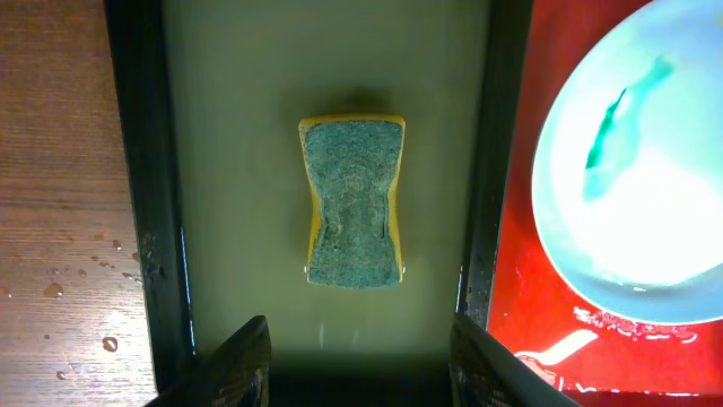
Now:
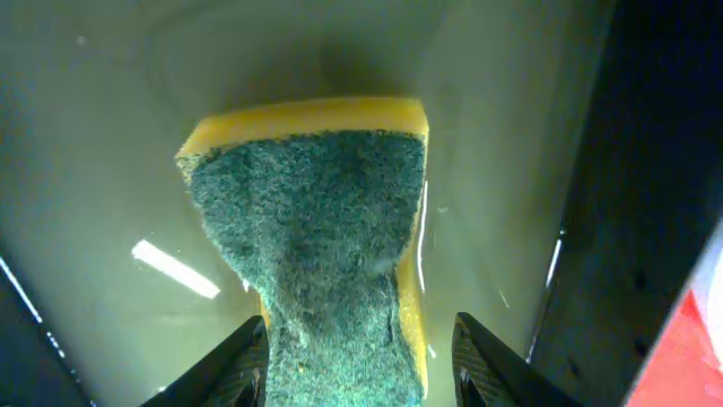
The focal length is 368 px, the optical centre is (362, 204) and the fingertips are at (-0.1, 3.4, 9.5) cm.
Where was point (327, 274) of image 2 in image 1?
[358, 183]
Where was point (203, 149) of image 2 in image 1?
[311, 123]
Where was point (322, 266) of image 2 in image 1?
[356, 178]
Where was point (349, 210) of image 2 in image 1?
[370, 154]
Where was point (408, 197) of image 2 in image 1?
[395, 148]
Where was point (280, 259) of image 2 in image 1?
[336, 177]
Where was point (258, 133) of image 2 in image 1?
[338, 120]
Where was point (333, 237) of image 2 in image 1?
[363, 165]
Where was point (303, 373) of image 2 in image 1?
[336, 253]
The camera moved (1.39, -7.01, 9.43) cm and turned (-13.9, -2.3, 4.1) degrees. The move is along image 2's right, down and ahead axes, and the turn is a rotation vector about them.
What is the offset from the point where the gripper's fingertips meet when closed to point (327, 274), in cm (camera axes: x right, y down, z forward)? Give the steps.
In image 1: (358, 183)
Lens distortion: small
With the camera's turn undone = (358, 183) rotated by (13.9, 2.3, -4.1) degrees = (368, 90)
Parallax in y = 90 - 274 = -184 px
Pixels from centre = 90 - 204 = -114 px
Depth = (focal length * move down - pixels from centre * move ahead) / parallax = (368 * (-7.01) - (-114) * 9.43) / (-184) = (-2579.68 - (-1075.02)) / (-184) = -1504.66 / (-184) = 8.2 cm
Right of the camera = (x - centre x) * depth / focal length = (327 - 362) * 8.2 / 368 = -0.8 cm
Down from the camera = (y - centre y) * depth / focal length = (274 - 204) * 8.2 / 368 = 1.6 cm
From the fingertips = (right, down, depth) - fingertips = (-0.8, 1.6, 8.2) - (-0.1, 3.4, 9.5) = (-0.7, -1.8, -1.3) cm
Between the fingers? no
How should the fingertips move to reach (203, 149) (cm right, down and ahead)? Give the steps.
In image 1: (311, 123)
Lens distortion: small
With the camera's turn undone = (311, 123) rotated by (13.9, 2.3, -4.1) degrees = (313, 27)
Parallax in y = 27 - 149 = -122 px
Pixels from centre = 27 - 204 = -177 px
Depth = (focal length * move down - pixels from centre * move ahead) / parallax = (368 * (-7.01) - (-177) * 9.43) / (-122) = (-2579.68 - (-1669.11)) / (-122) = -910.57 / (-122) = 7.5 cm
Right of the camera = (x - centre x) * depth / focal length = (203 - 362) * 7.5 / 368 = -3.2 cm
Down from the camera = (y - centre y) * depth / focal length = (149 - 204) * 7.5 / 368 = -1.1 cm
From the fingertips = (right, down, depth) - fingertips = (-3.2, -1.1, 7.5) - (-0.1, 3.4, 9.5) = (-3.1, -4.5, -2.0) cm
Between the fingers? no
